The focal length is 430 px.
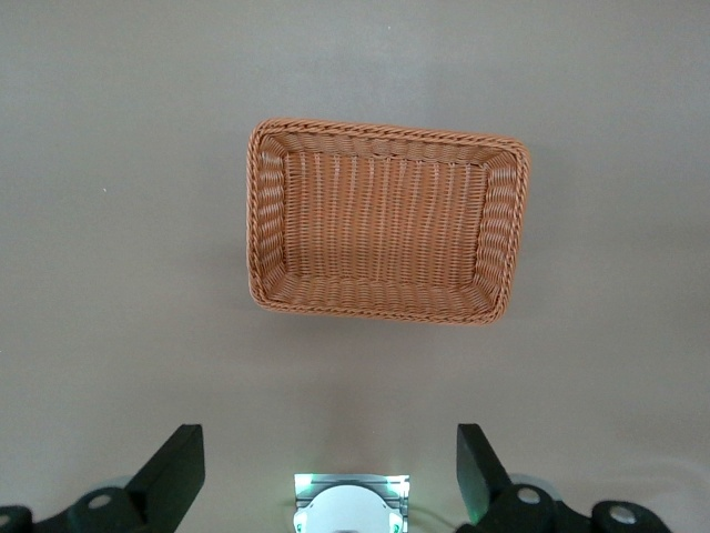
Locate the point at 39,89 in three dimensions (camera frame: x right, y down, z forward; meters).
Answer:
(-0.411, -0.234, 0.549)

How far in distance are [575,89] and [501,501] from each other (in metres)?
0.58

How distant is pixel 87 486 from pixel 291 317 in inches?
18.77

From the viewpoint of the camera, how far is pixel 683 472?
0.71 metres

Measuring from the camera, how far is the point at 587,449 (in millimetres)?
702

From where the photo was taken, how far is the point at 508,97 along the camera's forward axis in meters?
0.55

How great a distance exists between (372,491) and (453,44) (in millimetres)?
690

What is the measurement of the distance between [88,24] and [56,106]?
4.35 inches

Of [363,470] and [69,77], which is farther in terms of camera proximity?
[363,470]

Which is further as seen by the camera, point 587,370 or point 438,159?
point 587,370

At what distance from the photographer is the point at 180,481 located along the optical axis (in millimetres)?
130

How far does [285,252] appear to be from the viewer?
1.985 feet

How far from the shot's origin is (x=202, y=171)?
22.75 inches

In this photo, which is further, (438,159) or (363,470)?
(363,470)

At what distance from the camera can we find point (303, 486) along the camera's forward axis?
28.44 inches

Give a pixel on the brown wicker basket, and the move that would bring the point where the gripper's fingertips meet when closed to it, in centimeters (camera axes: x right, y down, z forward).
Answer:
[387,132], offset (4.5, -22.6, 34.3)

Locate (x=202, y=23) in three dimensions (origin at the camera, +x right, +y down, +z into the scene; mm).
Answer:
(-193, -307, 528)

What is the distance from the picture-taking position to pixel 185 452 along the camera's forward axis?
0.14 metres
